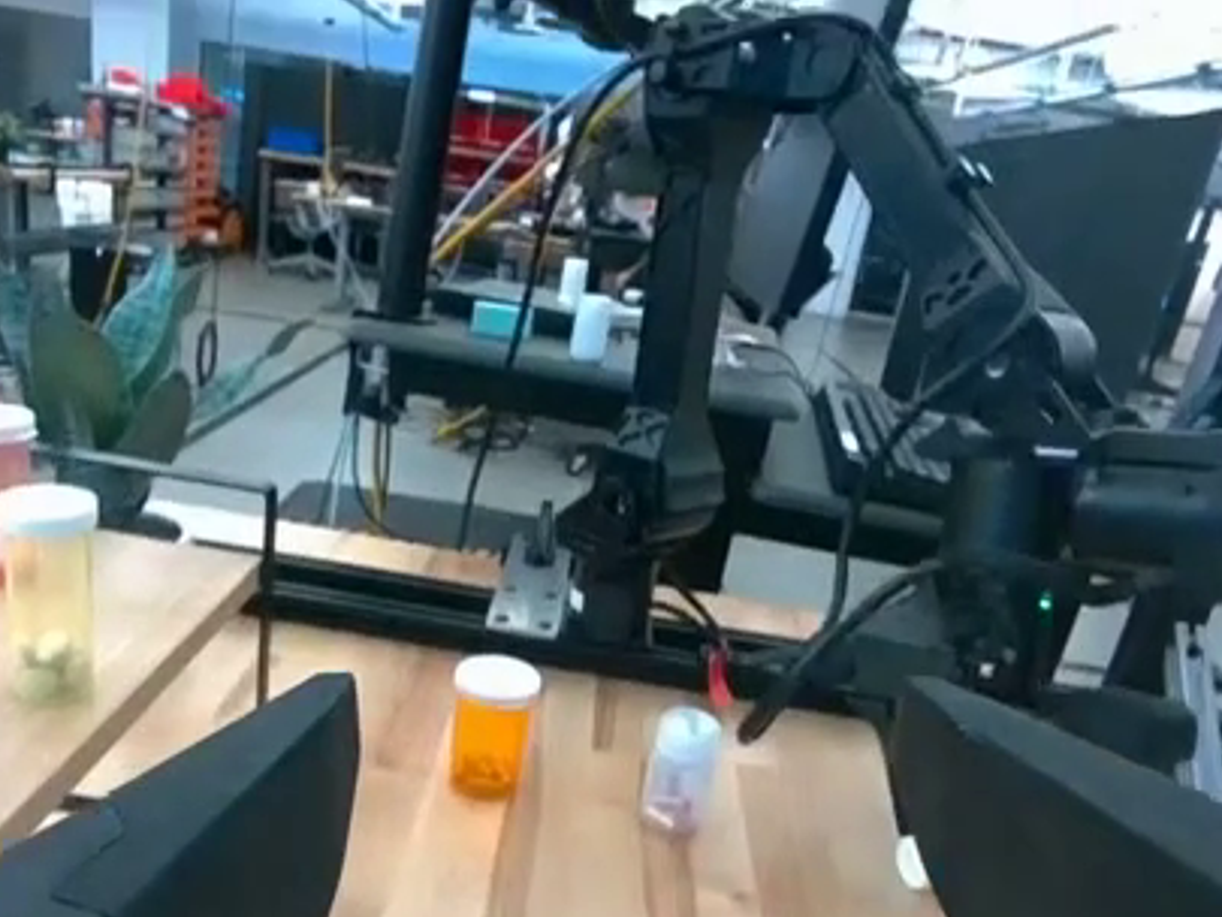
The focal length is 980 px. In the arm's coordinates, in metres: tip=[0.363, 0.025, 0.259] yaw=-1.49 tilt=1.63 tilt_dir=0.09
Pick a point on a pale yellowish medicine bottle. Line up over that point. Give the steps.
Pale yellowish medicine bottle: at (40, 511)
Going straight down, the gripper lands: below the picture
Gap right in the picture: about -0.147 m
Gap up in the picture: about 0.163 m
Picture right, in the arm's axes = (cos(yaw), sin(yaw)) = (cos(-1.49), sin(-1.49)) = (0.081, -0.997)
Picture up, in the arm's axes = (-sin(yaw), cos(yaw)) = (0.997, 0.081)
Move = gap right * picture right + gap up * picture up = -0.147 * (0.081, -0.997) + 0.163 * (0.997, 0.081) = (0.151, 0.160) m
Goal = tip + move = (0.363, 0.025) + (0.151, 0.160) = (0.514, 0.185) m
Distance to move = sqrt(0.151^2 + 0.160^2) = 0.220 m
Lined up already (within 0.02 m)? 0.220 >= 0.02, so no
